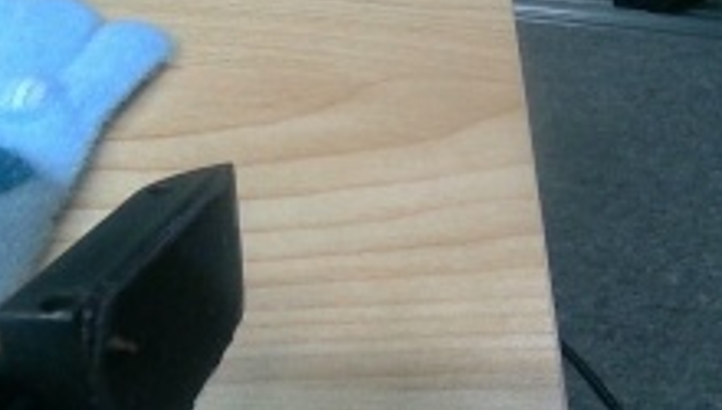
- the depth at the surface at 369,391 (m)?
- 0.129 m
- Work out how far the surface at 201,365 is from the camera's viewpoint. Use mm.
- 88 mm
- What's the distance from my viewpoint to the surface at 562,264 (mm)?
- 878 mm
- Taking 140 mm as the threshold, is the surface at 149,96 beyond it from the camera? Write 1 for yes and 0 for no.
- 1
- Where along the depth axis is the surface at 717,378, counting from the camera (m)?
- 0.771 m
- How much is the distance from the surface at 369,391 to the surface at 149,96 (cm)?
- 9.3 cm
